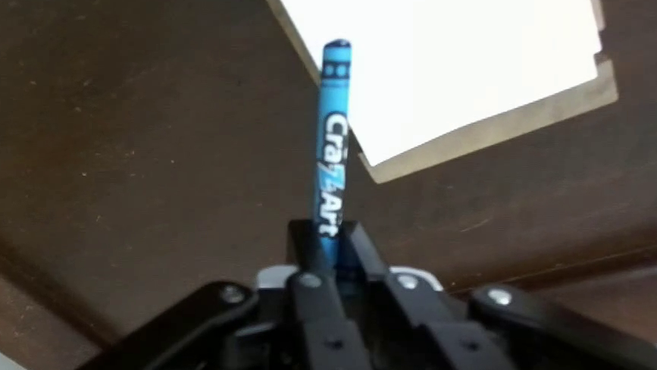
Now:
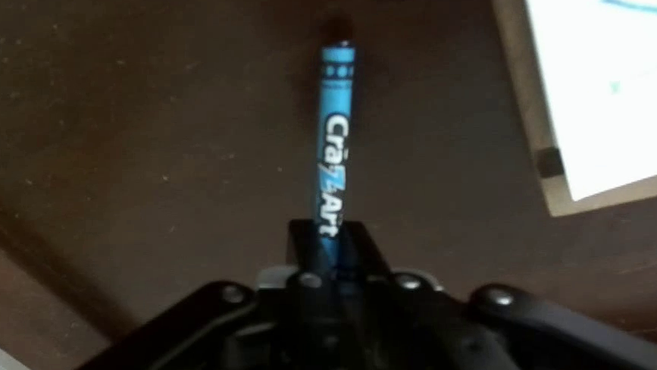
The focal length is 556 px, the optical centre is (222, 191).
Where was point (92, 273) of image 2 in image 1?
[41, 262]
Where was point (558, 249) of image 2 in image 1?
[408, 214]
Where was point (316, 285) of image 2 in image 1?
on the gripper
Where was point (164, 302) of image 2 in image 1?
[105, 285]
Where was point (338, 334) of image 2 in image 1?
on the gripper
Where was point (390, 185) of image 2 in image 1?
[262, 169]
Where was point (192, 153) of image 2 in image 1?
[102, 152]
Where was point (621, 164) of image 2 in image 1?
[401, 139]
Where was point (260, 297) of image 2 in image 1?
on the gripper
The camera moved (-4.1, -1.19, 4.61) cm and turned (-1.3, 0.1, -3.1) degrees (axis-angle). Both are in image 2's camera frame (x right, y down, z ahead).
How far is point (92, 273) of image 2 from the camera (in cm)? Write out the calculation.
Match in image 1: (41, 262)
Lens distortion: small
With the camera's turn undone = (41, 262) rotated by (1.3, -0.1, 3.1) degrees = (37, 239)
Shift in x = 37 - 92 = -55 px
Pixels from centre = 37 - 222 = -185 px
Depth = (focal length * move right - pixels from centre * move ahead) / shift = (556 * (-4.1) - (-185) * 4.61) / (-55) = (-2279.6 - (-852.85)) / (-55) = -1426.75 / (-55) = 25.9 cm
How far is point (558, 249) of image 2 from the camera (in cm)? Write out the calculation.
Match in image 1: (408, 214)
Lens distortion: small
With the camera's turn undone = (408, 214) rotated by (1.3, -0.1, 3.1) degrees = (406, 211)
Shift in x = 406 - 558 = -152 px
Pixels from centre = 406 - 222 = 184 px
Depth = (focal length * move right - pixels from centre * move ahead) / shift = (556 * (-4.1) - 184 * 4.61) / (-152) = (-2279.6 - 848.24) / (-152) = -3127.84 / (-152) = 20.6 cm
